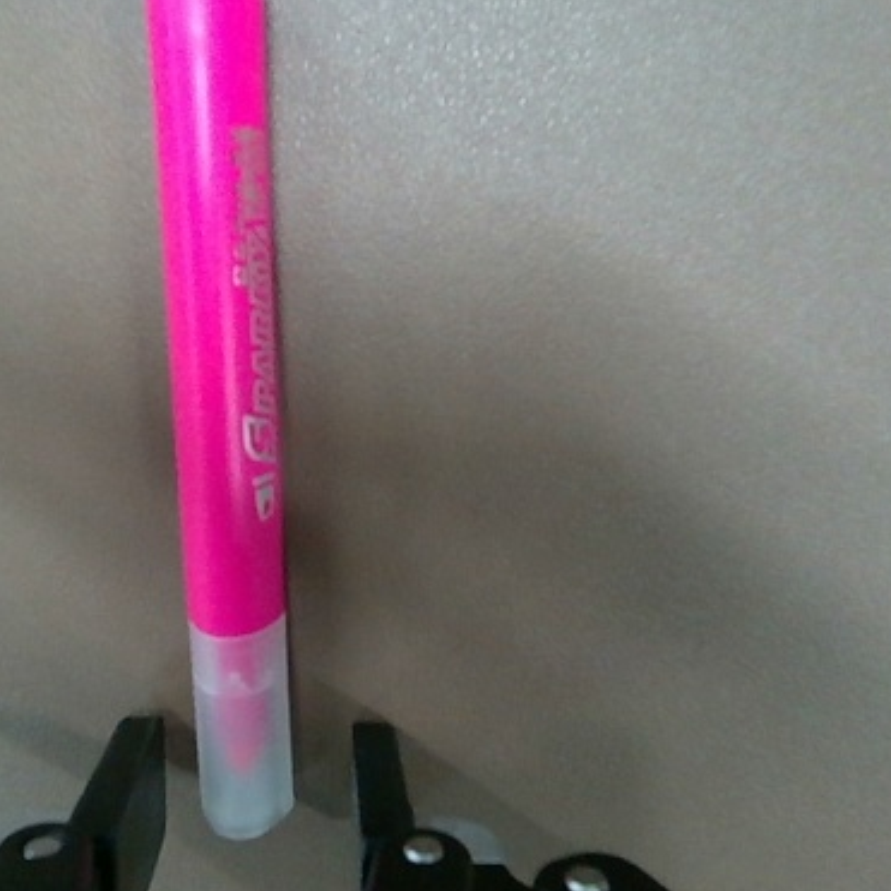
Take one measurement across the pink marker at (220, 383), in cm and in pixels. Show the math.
True size ≈ 1.5 cm
Edges: (172, 387), (282, 380)
Apparent size = √((282 - 172)² + (387 - 380)²) = 110 px
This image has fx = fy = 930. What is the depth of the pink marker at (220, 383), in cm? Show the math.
Depth = focal length × true size / apparent size = 930 × 1.5 / 110 = 12.7 cm
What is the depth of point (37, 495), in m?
0.150
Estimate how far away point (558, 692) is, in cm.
14.8
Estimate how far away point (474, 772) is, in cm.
15.3
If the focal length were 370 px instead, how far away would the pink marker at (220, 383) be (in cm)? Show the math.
Depth = focal length × true size / apparent size = 370 × 1.5 / 110 = 5.0 cm
